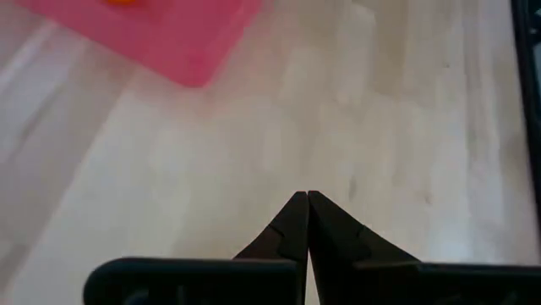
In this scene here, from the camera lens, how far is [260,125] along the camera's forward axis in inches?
11.30

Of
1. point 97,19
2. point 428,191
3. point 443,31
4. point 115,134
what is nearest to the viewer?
point 115,134

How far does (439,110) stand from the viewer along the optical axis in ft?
1.19

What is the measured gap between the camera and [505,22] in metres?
0.47

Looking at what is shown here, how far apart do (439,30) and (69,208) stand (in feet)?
1.70

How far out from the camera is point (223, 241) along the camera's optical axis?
23.7cm

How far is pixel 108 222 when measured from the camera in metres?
0.22

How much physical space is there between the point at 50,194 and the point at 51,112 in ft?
0.24

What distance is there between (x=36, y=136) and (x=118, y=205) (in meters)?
0.09

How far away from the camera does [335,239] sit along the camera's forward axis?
0.218 feet

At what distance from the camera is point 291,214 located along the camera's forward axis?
81 mm

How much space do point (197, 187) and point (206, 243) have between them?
0.05 metres

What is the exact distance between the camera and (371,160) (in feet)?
1.01

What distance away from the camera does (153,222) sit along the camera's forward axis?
8.99 inches

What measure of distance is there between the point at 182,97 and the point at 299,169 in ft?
0.46

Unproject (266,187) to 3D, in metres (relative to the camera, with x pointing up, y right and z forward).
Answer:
(-0.031, -0.006, 0.264)

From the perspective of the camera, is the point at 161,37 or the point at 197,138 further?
the point at 161,37

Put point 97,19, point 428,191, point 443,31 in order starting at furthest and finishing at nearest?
point 443,31 → point 428,191 → point 97,19

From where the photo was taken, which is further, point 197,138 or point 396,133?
point 396,133

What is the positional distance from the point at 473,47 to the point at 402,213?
317mm

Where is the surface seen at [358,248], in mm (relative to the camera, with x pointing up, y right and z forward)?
(-21, 19, 61)

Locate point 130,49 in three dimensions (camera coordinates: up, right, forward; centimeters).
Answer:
(10.7, -14.5, 27.7)

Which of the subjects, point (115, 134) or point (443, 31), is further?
point (443, 31)
